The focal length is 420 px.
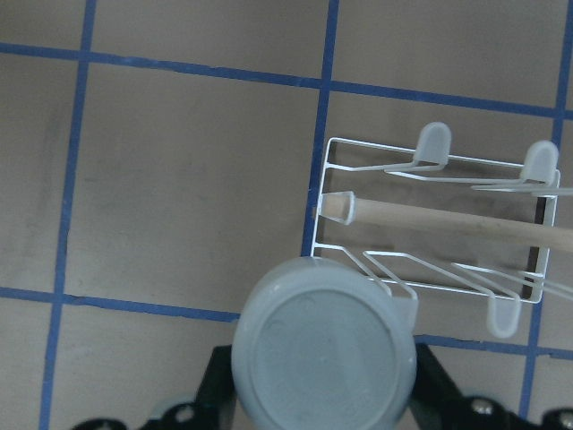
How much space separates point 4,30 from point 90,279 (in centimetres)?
25.6

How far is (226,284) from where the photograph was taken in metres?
0.408

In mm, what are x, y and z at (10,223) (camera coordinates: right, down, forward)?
(-270, 7, 404)

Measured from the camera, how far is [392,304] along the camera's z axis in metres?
0.139

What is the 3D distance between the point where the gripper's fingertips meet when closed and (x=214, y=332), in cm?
26.8

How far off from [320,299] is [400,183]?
296 millimetres

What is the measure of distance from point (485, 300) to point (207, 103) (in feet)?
1.103

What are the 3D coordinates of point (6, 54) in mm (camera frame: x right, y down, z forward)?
(-273, -158, 401)

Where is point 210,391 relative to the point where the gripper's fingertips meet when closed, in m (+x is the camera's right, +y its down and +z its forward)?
(-0.035, -0.006, -0.039)

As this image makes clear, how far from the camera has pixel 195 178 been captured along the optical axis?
406 mm

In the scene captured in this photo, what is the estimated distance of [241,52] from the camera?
1.325ft

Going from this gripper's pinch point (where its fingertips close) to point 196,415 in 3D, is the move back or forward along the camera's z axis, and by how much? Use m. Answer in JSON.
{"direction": "back", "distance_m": 0.052}

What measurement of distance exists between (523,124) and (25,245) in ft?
1.647

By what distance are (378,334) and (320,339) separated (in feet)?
0.062

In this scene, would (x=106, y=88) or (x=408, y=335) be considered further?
(x=106, y=88)

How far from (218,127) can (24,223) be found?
21.0cm

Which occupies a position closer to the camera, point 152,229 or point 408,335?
point 408,335

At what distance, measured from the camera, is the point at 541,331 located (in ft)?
1.356

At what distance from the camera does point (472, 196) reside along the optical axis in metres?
0.409

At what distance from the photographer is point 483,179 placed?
1.336 feet

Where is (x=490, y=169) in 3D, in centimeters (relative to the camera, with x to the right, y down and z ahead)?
(19.9, -4.6, 40.8)

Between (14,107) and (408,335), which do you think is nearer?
(408,335)

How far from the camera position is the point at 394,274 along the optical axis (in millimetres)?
410

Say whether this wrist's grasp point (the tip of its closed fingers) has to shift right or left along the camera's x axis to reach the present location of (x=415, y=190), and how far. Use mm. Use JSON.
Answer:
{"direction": "right", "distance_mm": 114}

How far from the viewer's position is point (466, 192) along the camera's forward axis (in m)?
0.409
